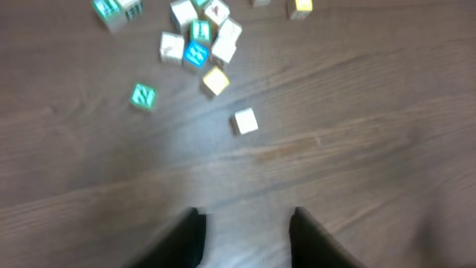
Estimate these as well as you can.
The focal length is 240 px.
How far left or right should I steer the arm to line up with the white cube at (224, 48)?
(1) right: 2 cm
(2) left: 2 cm

2

Give me the fingertip distance to the small cube at (243, 120).
(1) 8 cm
(2) 28 cm
(3) 15 cm

2

With 40 cm more along my pointing direction, would I still be short of the white cube at (224, 48)?
(1) Yes
(2) No

2

